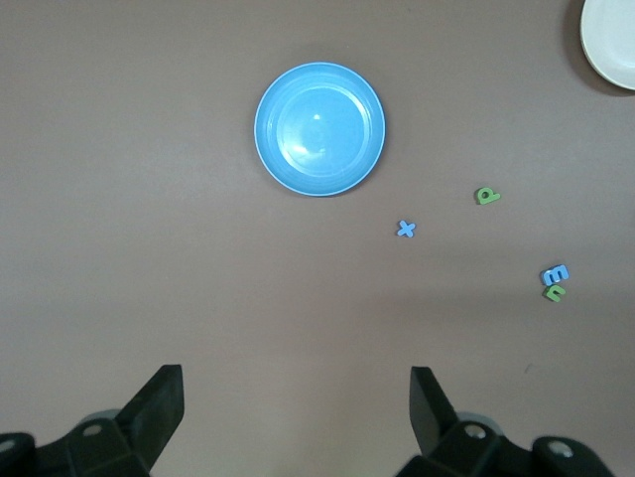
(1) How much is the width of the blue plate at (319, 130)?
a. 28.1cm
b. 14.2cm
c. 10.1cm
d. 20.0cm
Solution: d. 20.0cm
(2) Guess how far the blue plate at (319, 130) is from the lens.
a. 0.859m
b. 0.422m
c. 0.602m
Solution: c. 0.602m
